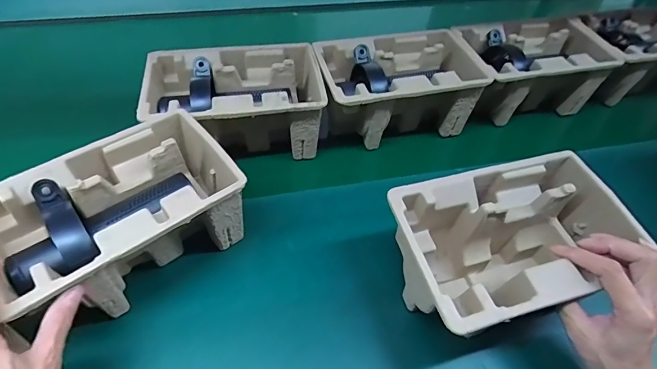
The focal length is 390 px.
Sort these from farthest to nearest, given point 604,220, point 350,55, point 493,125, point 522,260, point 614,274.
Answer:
point 493,125 > point 350,55 > point 522,260 > point 604,220 > point 614,274

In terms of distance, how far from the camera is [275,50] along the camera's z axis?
54.3 centimetres

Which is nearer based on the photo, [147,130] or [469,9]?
[147,130]

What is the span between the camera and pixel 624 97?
2.222 feet

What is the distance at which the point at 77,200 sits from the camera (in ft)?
1.228

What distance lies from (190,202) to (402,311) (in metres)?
0.244

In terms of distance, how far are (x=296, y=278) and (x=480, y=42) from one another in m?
0.451

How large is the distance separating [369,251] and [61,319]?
296 mm

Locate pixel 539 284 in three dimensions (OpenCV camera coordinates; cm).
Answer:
(17.8, 8.5, 32.8)

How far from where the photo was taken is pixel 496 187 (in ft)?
1.367

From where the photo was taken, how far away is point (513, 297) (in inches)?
13.77

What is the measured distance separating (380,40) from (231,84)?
0.233 m

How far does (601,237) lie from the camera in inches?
13.53

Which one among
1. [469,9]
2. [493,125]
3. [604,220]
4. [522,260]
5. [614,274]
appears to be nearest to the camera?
[614,274]

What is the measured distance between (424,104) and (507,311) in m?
0.334

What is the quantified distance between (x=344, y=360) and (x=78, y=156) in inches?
13.25

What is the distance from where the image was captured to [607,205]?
1.278 ft

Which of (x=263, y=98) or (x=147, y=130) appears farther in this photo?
(x=263, y=98)

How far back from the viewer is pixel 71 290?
317 mm

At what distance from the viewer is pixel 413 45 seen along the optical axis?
596 mm

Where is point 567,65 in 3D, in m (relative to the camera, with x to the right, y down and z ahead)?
(0.349, -0.174, 0.568)

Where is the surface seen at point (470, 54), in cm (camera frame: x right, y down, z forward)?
(20.1, -18.4, 54.9)

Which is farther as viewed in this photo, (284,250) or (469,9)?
(469,9)
